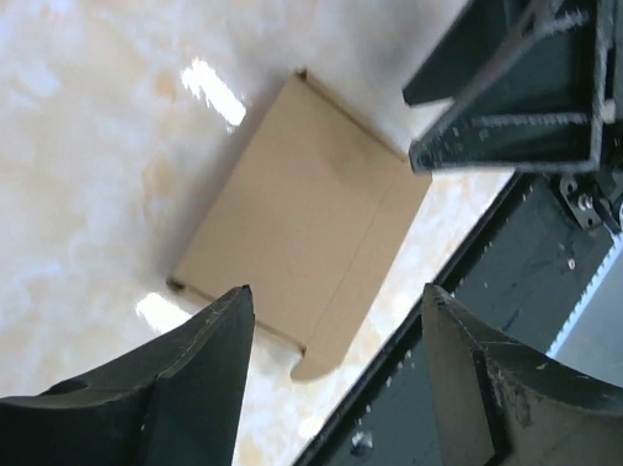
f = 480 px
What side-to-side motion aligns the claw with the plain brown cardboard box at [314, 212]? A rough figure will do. It comes to 0.01 meters to the left.
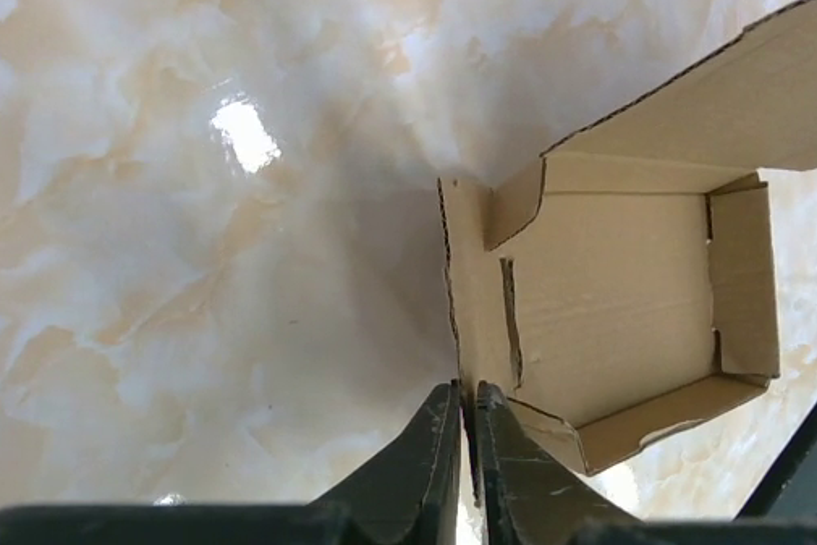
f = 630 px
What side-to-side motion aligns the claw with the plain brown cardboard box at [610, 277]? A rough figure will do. It comes to 0.05 meters to the right.
